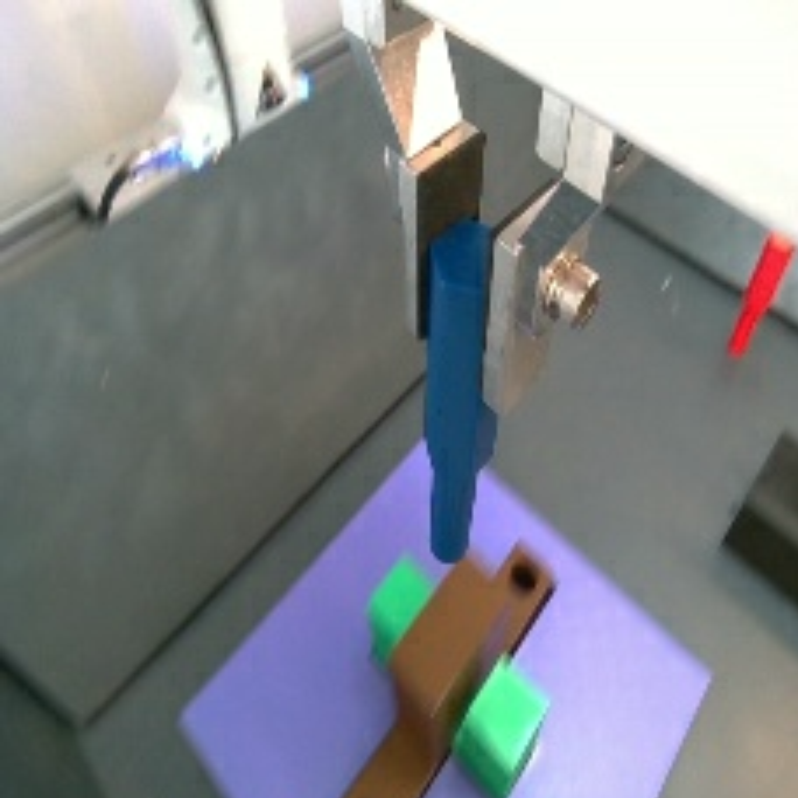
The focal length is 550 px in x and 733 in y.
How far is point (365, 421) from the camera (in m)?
0.486
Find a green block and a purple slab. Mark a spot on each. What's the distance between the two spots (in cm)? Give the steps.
Green block: pixel (495, 740), depth ≈ 26.7 cm
Purple slab: pixel (285, 726), depth ≈ 32.2 cm
Gap across the image ≈ 11.9 cm
Depth gap = 32.2 − 26.7 = 5.5 cm
Distance = √(gap across the image² + depth gap²) = √(11.9² + 5.5²) = 13.1 cm
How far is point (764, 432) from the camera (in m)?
0.496
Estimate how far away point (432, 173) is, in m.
0.130
